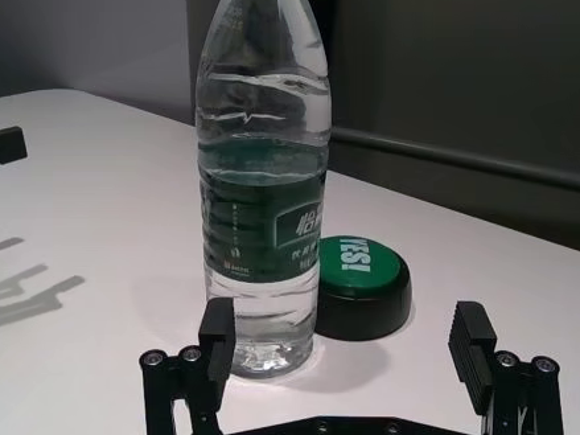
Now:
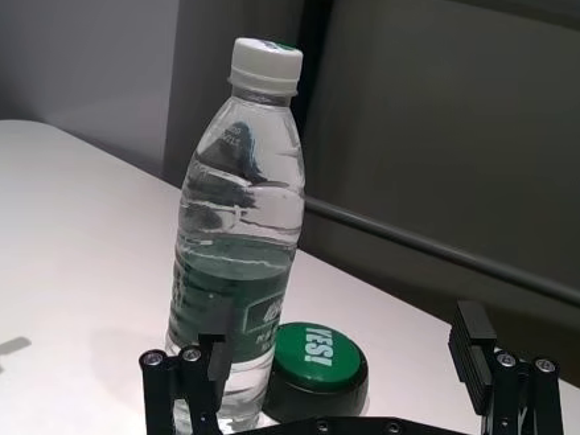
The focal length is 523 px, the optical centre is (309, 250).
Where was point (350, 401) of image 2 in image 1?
[395, 306]
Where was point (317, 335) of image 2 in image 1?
[352, 244]
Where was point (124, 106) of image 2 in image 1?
[145, 60]
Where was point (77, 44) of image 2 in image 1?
[91, 3]
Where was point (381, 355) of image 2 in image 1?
[422, 267]
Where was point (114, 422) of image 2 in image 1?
[168, 343]
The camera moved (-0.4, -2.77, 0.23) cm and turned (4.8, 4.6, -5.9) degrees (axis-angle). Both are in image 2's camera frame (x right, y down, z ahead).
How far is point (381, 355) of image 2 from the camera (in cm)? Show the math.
Match in image 1: (422, 267)
Lens distortion: small
Without the rotation = (422, 267) rotated by (-4.8, -4.6, 5.9) degrees = (375, 320)
Shift in y = 320 - 355 = -35 px
Pixels from centre = 320 - 250 = 70 px
Depth = (focal length * move down - pixels from centre * move ahead) / shift = (523 * (-2.77) - 70 * 0.23) / (-35) = (-1448.71 - 16.1) / (-35) = -1464.81 / (-35) = 41.9 cm
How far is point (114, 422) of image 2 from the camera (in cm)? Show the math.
Match in image 1: (168, 343)
Lens distortion: small
Without the rotation = (168, 343) rotated by (-4.8, -4.6, 5.9) degrees = (107, 374)
Shift in y = 374 - 422 = -48 px
Pixels from centre = 374 - 250 = 124 px
Depth = (focal length * move down - pixels from centre * move ahead) / shift = (523 * (-2.77) - 124 * 0.23) / (-48) = (-1448.71 - 28.52) / (-48) = -1477.23 / (-48) = 30.8 cm
